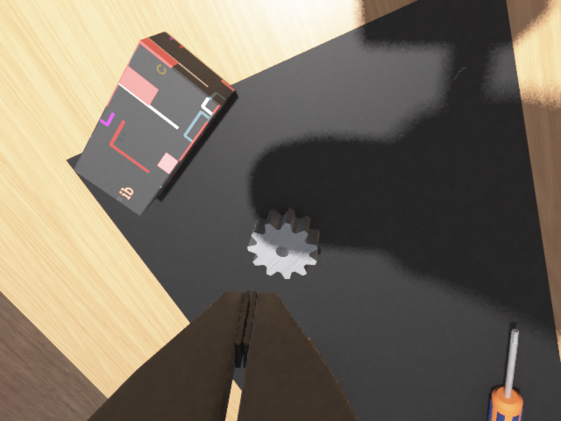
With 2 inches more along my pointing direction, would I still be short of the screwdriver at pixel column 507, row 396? Yes
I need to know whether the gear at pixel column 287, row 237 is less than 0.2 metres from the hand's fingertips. Yes
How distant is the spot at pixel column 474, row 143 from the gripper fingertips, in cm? ~14.6 centimetres
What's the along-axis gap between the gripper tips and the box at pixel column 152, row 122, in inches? ~3.2 inches
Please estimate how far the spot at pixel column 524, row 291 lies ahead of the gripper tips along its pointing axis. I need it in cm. ~10.7 centimetres
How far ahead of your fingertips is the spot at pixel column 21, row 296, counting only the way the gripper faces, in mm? ~177 millimetres
